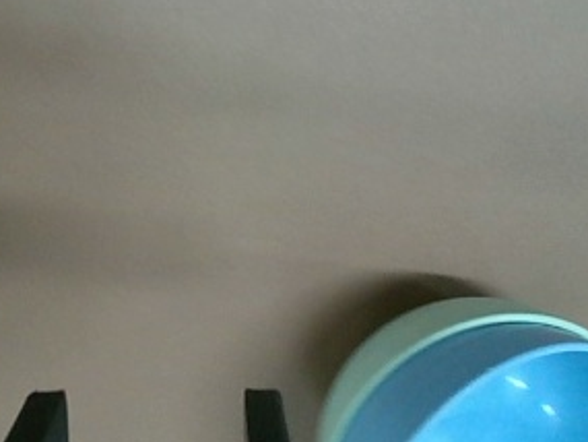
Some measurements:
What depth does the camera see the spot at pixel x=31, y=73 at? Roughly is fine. 28 centimetres
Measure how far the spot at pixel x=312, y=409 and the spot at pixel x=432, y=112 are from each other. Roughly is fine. 14 centimetres
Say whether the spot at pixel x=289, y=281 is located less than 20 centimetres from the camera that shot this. No
